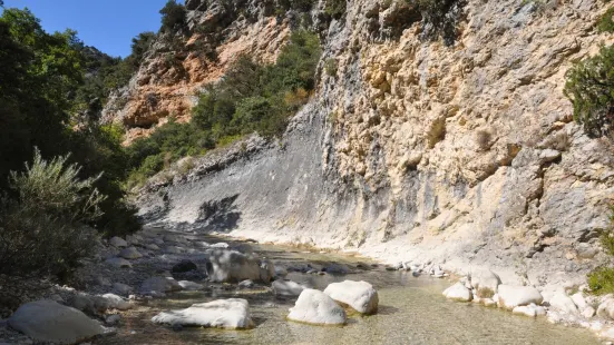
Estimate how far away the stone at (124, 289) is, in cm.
821.9
